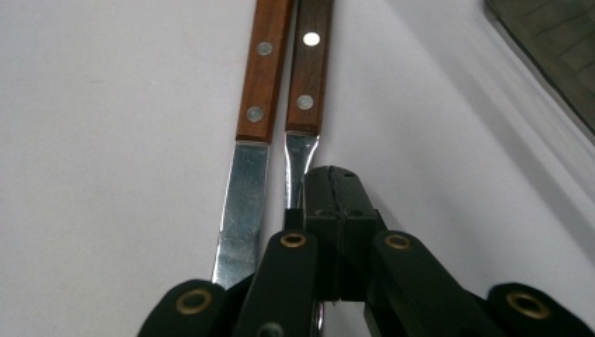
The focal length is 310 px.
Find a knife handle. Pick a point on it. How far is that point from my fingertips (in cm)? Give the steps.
Where the fingertips would meet: at (321, 186), depth ≈ 11.2 cm
Knife handle: at (271, 24), depth ≈ 11.9 cm
Ahead = object depth - fingertip depth = 11.9 - 11.2 = 0.7 cm
Right of the fingertips ≈ -1.9 cm
Down from the fingertips ≈ -6.3 cm
Distance = √(ahead² + right² + down²) = √(0.7² + (-1.9)² + (-6.3)²) = 6.6 cm
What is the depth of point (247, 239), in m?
0.107
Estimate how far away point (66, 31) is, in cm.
13.1
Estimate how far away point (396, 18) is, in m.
0.129
